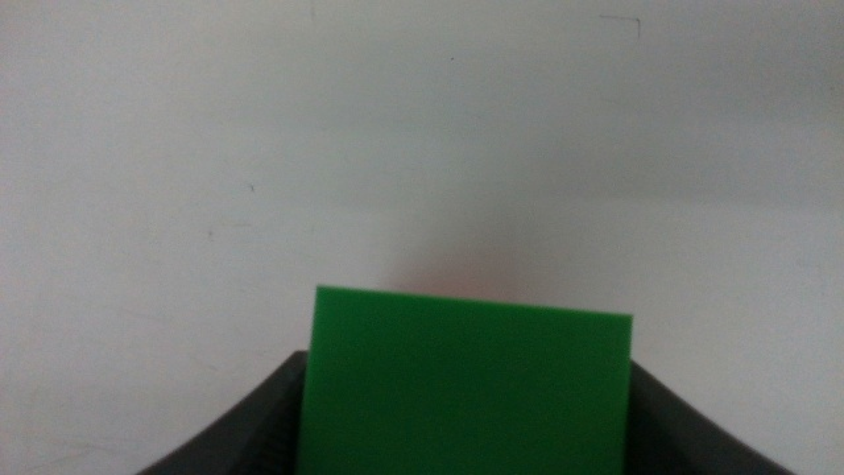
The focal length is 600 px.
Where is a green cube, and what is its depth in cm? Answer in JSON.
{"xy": [462, 387], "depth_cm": 9.6}
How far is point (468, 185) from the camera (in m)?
0.205
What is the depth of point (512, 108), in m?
0.210
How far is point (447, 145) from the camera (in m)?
0.205
